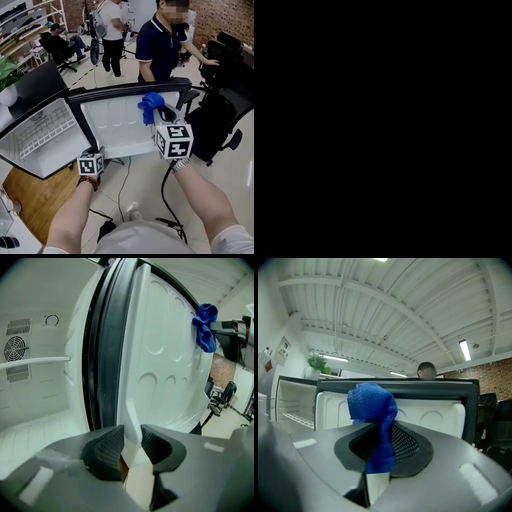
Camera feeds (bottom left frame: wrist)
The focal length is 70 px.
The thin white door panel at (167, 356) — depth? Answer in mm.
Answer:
118 mm
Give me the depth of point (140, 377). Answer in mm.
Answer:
111 mm
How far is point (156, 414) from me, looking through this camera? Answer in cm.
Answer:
15.8 cm
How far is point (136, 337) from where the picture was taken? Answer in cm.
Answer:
7.2 cm
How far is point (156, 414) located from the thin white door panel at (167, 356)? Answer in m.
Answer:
0.123 m
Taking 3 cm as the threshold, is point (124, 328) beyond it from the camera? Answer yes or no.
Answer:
yes
